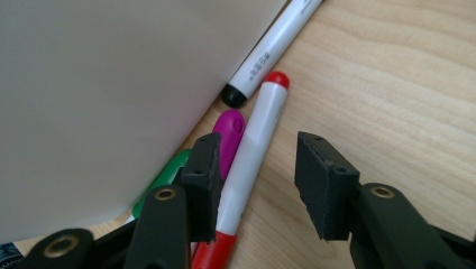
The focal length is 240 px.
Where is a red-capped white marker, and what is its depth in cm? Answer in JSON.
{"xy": [212, 254], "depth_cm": 11.9}
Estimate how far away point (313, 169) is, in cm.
8.2
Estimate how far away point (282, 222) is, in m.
0.127
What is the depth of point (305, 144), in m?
0.089
